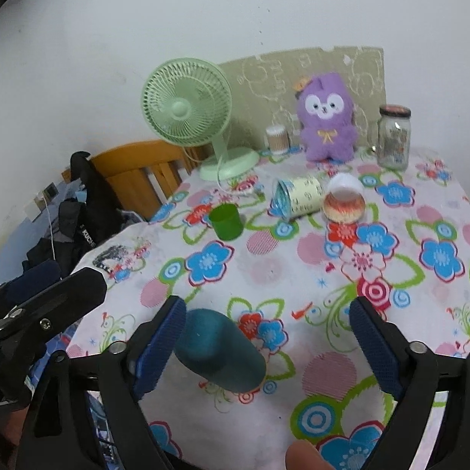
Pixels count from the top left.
Q1. width of the small green cup near (x=225, y=220)? In cm, please. No need to be exact. Return JSON.
A1. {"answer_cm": 5}

